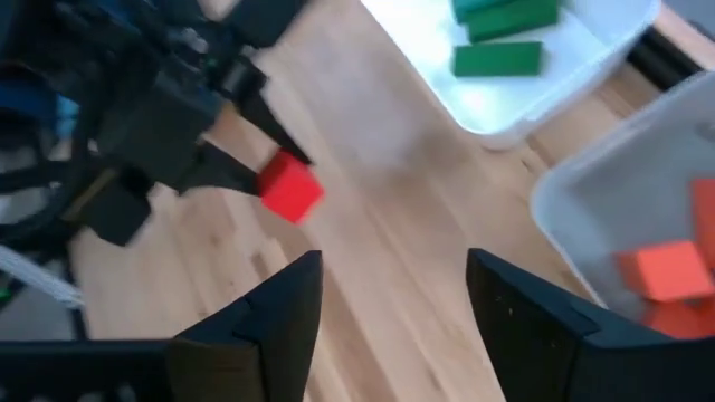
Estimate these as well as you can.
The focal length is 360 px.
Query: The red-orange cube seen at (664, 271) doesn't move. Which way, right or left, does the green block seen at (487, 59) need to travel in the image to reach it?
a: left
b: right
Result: b
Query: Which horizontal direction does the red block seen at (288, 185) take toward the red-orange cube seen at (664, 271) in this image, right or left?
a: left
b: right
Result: b
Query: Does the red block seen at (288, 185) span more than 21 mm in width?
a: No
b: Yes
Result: b
